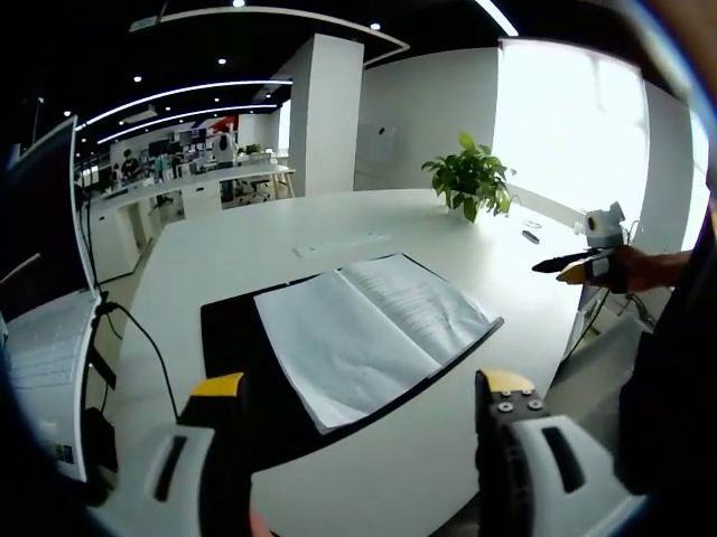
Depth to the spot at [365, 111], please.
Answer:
I'd estimate 338.1 cm.
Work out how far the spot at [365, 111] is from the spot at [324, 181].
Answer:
The distance is about 170.0 cm.
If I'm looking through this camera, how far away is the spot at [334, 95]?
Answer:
Looks like 235.9 cm.
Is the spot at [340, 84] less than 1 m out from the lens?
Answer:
no
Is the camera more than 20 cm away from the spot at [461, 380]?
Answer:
yes
